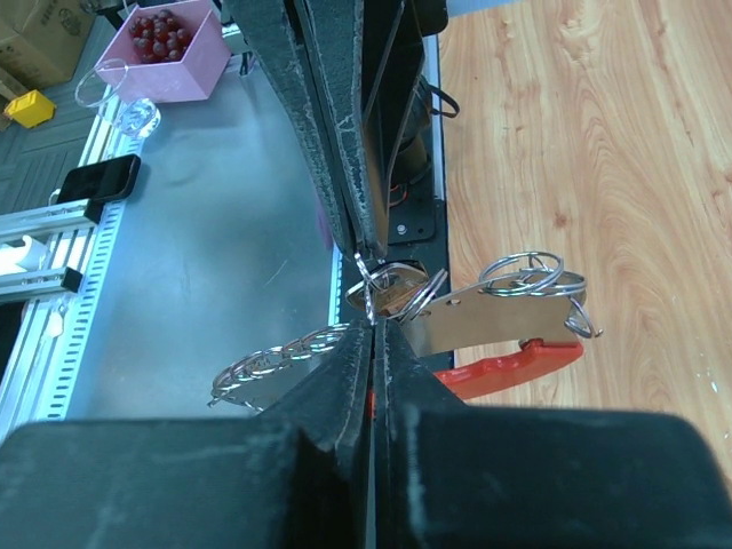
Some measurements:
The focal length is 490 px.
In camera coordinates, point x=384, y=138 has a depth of 15.4 cm.
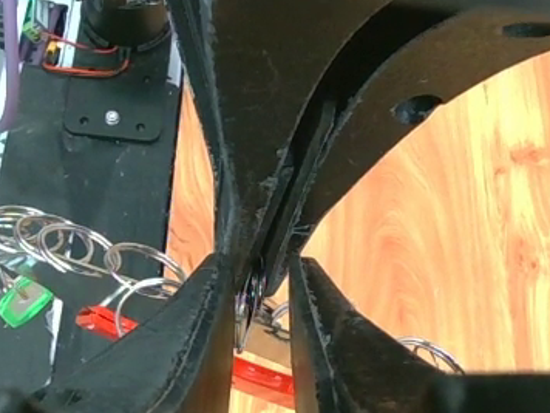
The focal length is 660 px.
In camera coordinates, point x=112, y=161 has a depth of 47.5 cm.
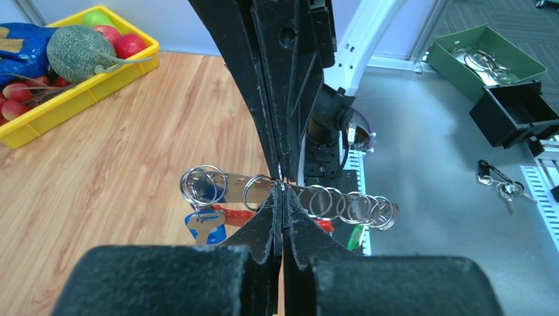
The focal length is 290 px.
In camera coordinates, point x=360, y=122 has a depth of 63.5 cm.
